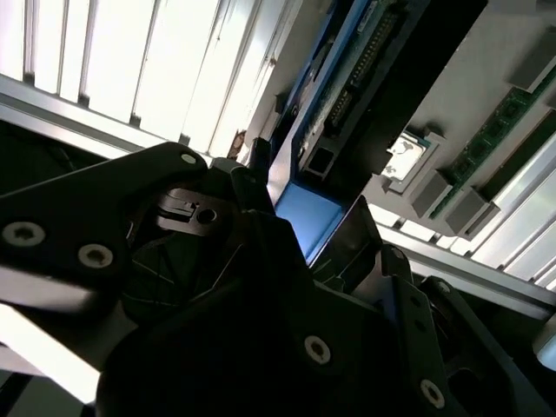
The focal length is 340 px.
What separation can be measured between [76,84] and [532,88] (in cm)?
31.4

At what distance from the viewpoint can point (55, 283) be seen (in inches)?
2.31

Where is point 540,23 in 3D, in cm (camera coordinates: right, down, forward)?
(16.8, -11.7, 21.7)

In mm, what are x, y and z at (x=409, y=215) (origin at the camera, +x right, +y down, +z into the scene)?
(114, 8, 295)

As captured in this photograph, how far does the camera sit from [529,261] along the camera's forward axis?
0.327 metres

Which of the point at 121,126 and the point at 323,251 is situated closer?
the point at 323,251

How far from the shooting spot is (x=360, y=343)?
0.259ft

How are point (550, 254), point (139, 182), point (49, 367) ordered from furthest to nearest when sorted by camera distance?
1. point (550, 254)
2. point (139, 182)
3. point (49, 367)

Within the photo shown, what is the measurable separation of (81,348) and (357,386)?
0.053 meters

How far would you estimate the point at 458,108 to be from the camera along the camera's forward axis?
0.804 ft

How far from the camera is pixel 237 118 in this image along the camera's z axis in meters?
0.263

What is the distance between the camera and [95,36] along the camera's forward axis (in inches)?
9.23

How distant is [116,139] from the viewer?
275 millimetres

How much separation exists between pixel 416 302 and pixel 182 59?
22.2cm

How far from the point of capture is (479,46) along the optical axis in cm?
22.5

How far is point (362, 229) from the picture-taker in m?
0.129

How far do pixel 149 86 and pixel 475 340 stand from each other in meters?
0.250

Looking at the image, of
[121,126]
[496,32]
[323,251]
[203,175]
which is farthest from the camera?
[121,126]

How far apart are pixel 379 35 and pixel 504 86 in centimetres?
19.2

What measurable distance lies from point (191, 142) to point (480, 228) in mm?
241

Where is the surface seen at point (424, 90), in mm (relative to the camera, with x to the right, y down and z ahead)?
(43, -34, 99)

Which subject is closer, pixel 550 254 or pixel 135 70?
pixel 135 70

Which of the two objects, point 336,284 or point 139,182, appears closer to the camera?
point 139,182
